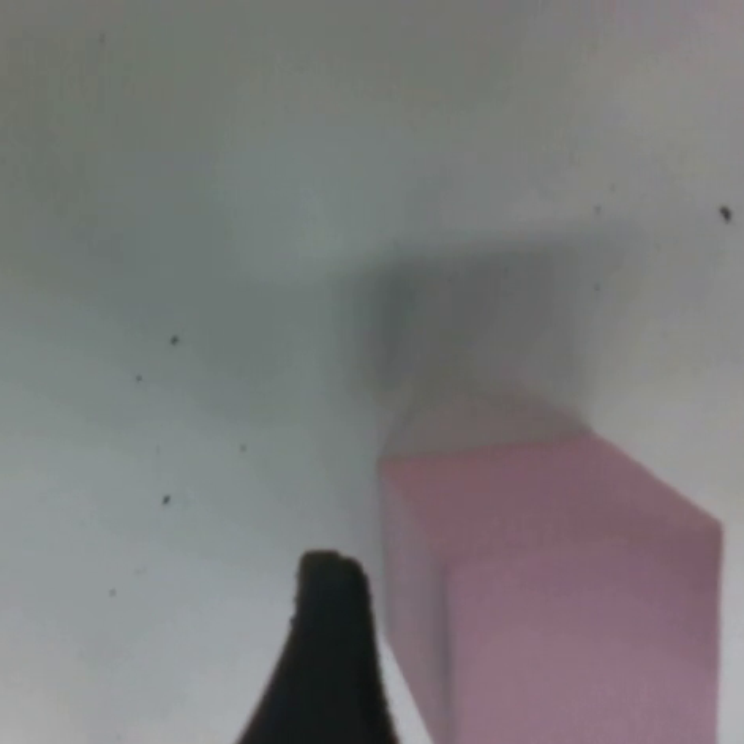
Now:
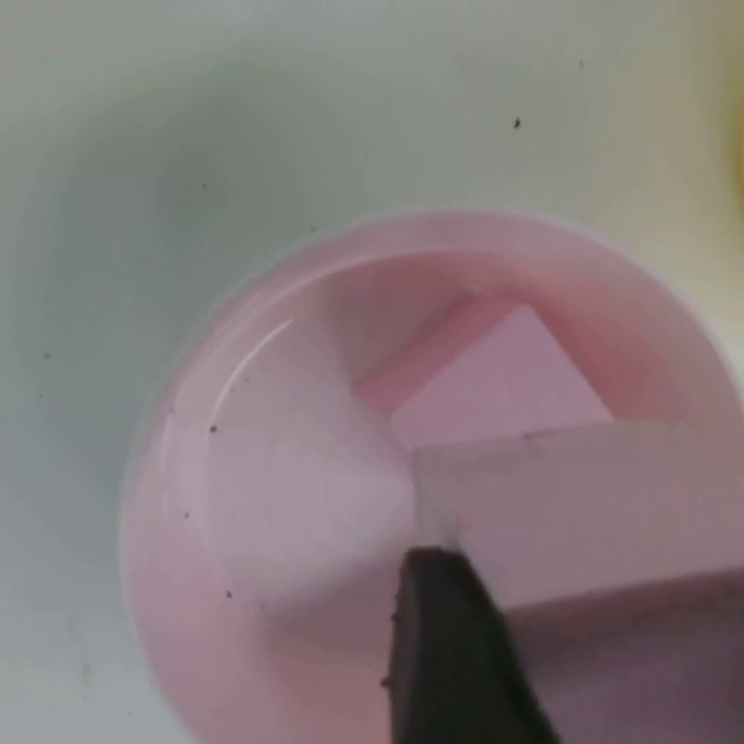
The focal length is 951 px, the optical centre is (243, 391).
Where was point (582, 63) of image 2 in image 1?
out of view
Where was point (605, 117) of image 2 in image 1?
out of view
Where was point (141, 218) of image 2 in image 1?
out of view
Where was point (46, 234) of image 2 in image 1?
out of view
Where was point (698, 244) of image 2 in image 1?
out of view
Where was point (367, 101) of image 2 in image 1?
out of view
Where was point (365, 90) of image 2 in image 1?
out of view
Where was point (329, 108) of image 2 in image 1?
out of view
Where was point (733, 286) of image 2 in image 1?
out of view
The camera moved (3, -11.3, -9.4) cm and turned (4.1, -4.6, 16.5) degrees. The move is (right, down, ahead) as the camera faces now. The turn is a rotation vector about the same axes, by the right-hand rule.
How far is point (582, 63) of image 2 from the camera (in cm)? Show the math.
Same point in image 1: out of view, so can't triangulate
Depth ≈ 25.6 cm
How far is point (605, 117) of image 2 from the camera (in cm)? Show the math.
Same point in image 1: out of view, so can't triangulate
Depth ≈ 25.8 cm
